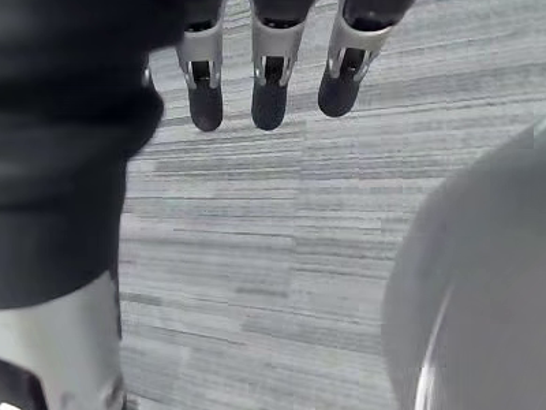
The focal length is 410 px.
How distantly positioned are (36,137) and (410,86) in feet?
2.20

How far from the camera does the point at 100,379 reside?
0.216 feet

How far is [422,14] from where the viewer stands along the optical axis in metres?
0.67

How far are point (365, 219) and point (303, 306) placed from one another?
161 mm

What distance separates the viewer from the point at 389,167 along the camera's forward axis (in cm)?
64.0

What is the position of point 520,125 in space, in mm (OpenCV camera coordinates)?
(311, -101, 585)

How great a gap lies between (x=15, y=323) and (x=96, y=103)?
3.2cm

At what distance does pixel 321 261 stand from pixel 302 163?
0.17 meters

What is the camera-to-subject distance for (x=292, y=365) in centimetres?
62.7

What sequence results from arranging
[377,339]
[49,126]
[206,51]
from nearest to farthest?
[49,126] < [206,51] < [377,339]

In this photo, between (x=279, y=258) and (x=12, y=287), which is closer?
(x=12, y=287)

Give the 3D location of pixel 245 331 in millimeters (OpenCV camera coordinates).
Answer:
(-46, 207, 671)

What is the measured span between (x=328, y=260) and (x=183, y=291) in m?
0.27

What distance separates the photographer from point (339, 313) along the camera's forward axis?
619mm

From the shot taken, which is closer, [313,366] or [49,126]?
[49,126]

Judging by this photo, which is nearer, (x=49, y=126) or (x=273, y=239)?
(x=49, y=126)

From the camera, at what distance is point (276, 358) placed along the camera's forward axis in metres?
0.64

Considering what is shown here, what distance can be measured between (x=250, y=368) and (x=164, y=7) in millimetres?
666

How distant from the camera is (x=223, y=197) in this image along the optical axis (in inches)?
29.58

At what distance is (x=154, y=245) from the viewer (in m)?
0.79

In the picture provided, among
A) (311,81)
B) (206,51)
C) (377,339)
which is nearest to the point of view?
(206,51)

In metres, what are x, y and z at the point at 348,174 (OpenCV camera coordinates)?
(0.114, -0.047, 0.663)

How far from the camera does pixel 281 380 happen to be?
2.061 feet
